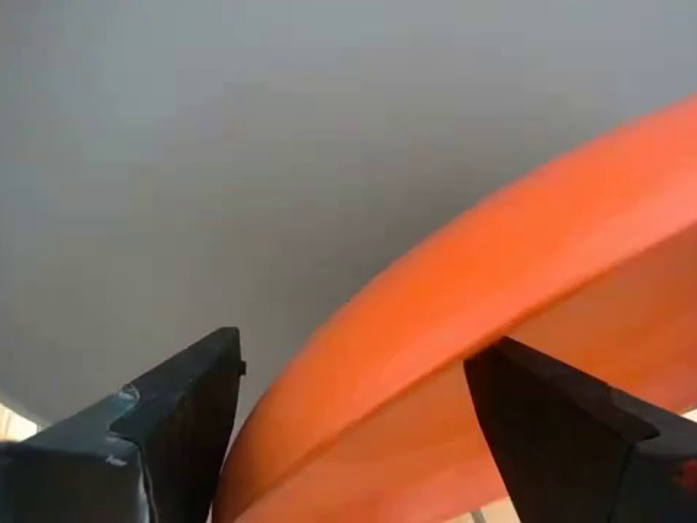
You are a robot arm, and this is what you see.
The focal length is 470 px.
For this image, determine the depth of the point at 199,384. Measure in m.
approx. 0.074 metres
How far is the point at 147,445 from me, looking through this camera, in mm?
approx. 56 millimetres
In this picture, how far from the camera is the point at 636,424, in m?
approx. 0.065 metres
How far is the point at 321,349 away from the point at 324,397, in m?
approx. 0.009 metres
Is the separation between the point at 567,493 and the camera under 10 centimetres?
yep
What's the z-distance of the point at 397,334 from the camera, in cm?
approx. 6.9 centimetres
